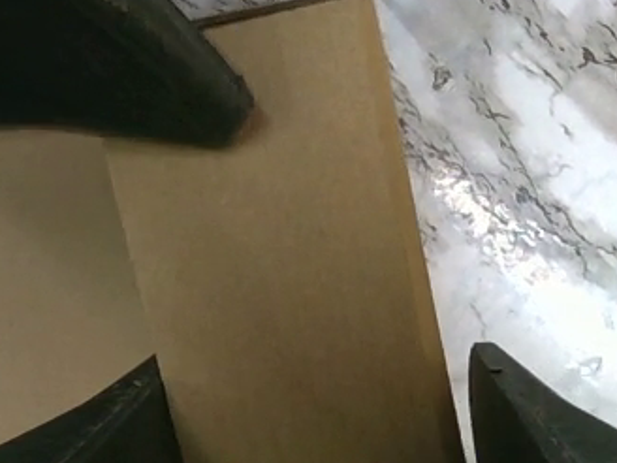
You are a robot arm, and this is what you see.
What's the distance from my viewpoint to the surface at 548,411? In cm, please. Around 10.1 cm.
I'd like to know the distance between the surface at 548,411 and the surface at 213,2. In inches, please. Best guess: 6.0 in.
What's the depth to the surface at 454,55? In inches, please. I'd say 8.3 in.
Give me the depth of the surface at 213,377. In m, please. I'd say 0.121 m.
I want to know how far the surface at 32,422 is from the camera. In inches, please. The surface at 32,422 sits about 8.7 in away.
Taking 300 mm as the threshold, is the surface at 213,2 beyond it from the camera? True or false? false
